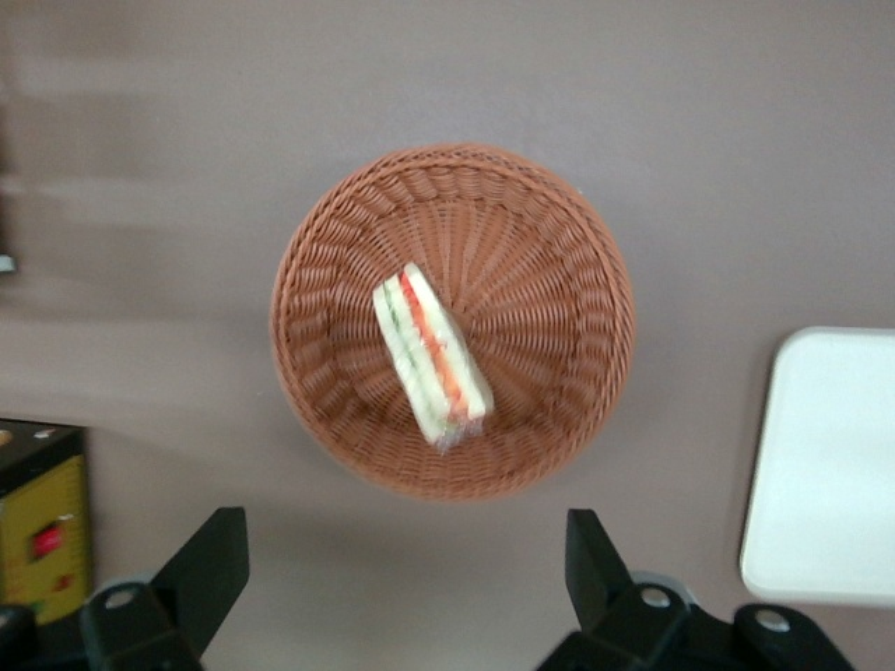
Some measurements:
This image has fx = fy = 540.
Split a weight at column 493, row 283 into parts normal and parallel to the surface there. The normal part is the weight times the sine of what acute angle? 82 deg
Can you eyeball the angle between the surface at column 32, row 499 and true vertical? 2 deg
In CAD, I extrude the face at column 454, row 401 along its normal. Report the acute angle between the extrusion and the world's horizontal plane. 54 deg
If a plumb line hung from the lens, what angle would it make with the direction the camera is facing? 11 deg
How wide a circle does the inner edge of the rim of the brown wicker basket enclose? 27.6cm
